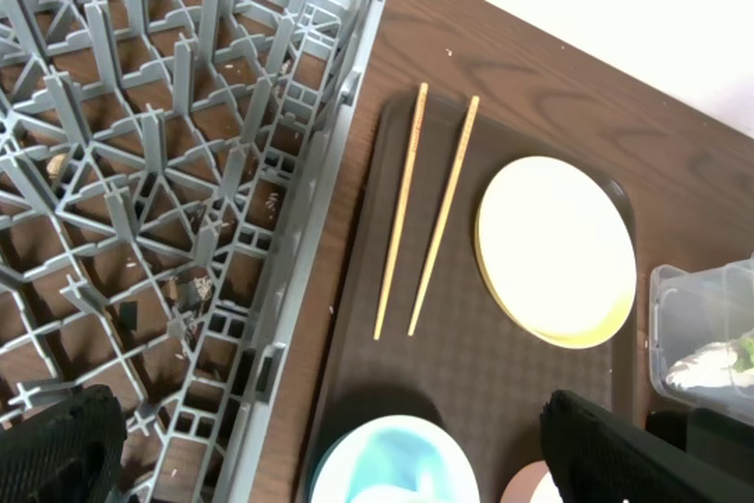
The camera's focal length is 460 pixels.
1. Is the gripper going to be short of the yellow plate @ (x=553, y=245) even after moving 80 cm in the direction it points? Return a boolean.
false
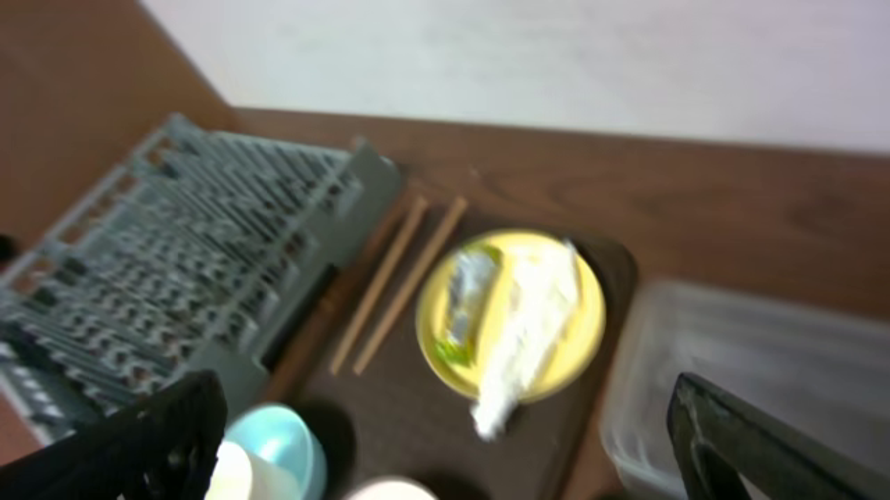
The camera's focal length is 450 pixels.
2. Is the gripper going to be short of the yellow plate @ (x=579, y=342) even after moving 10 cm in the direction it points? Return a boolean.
true
